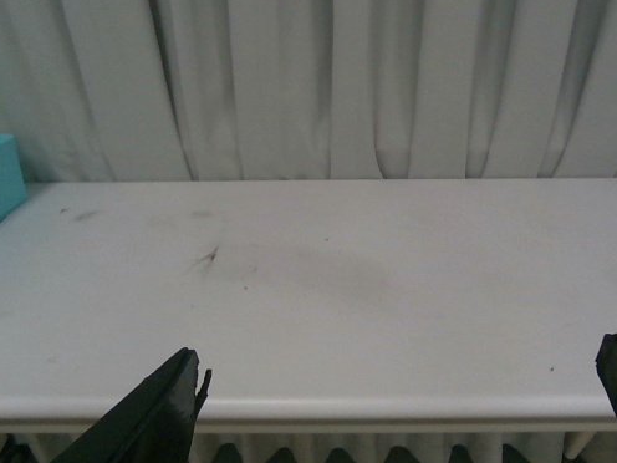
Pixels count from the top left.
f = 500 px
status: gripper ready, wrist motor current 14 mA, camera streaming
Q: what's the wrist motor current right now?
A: the wrist motor current is 14 mA.
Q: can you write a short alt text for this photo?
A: a mostly bare, lightly marked white tabletop in front of a pale grey curtain, with dark gripper parts at the bottom.
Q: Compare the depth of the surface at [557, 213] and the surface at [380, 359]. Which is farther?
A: surface at [557, 213]
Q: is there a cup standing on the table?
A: no, there isn't
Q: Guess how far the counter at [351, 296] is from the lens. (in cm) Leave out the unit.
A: 53.6
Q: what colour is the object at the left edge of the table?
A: teal blue
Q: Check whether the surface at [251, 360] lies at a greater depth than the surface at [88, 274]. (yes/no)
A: No
